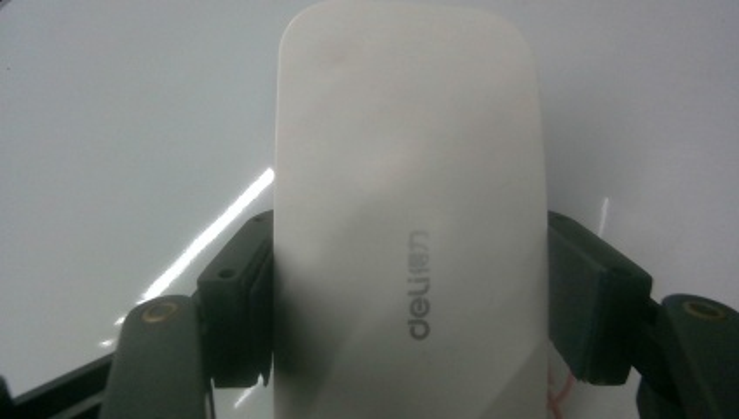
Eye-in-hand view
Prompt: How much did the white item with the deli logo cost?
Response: I can't tell its price from the photo.

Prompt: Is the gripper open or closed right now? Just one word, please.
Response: Closed

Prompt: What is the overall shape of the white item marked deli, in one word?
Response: Rectangular

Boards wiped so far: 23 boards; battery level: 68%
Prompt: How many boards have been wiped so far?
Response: 23 boards have been wiped so far.

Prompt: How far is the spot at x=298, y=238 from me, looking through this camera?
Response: roughly 82 mm

